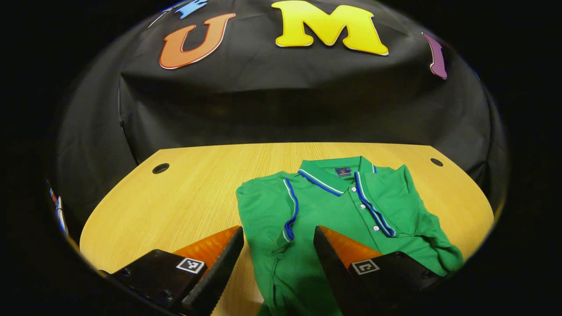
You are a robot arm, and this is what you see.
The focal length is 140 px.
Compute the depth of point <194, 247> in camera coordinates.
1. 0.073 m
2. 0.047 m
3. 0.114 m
1.
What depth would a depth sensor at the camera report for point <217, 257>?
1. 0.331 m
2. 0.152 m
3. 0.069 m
3.
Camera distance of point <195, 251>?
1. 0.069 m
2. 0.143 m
1.
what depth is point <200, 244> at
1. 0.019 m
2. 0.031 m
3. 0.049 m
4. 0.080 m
4.
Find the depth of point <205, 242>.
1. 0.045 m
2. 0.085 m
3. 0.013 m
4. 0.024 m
2.
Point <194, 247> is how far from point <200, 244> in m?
0.007 m.
